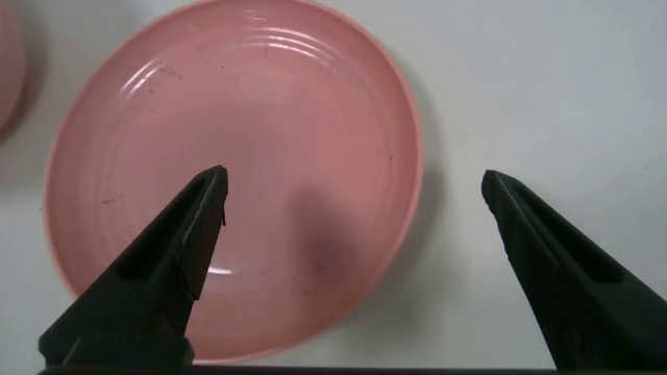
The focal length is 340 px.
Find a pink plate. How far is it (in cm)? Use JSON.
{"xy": [270, 124], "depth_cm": 20.1}
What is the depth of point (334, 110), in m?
0.199
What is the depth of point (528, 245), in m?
0.096
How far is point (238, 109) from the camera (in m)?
0.205
